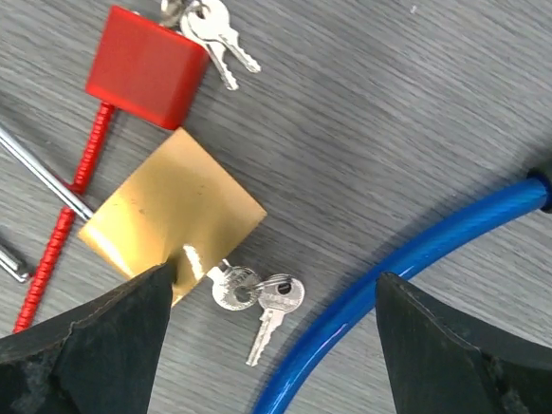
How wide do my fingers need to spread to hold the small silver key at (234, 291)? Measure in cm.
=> ~2.0 cm.
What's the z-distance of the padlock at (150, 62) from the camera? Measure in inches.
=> ~5.3 in.
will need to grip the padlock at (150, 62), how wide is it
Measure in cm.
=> ~3.5 cm.
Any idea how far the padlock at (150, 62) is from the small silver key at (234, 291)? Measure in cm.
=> ~9.1 cm.
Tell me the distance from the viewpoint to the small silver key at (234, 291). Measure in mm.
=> ~168 mm.
